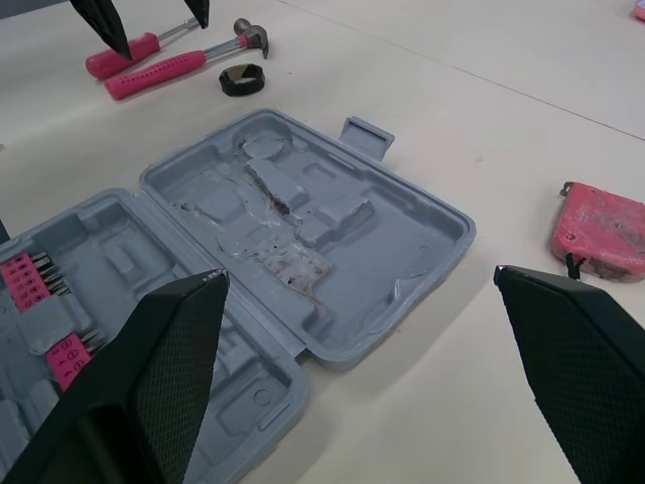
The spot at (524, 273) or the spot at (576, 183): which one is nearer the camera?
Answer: the spot at (524, 273)
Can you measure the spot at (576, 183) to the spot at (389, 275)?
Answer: 0.140 m
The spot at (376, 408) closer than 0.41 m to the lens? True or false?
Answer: true
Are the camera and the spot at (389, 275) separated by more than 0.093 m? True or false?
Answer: true
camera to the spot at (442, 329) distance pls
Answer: 0.205 m
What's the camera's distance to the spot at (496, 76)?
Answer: 0.376 m
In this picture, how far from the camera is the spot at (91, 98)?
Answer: 0.394 m
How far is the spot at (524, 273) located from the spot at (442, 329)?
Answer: 0.124 m
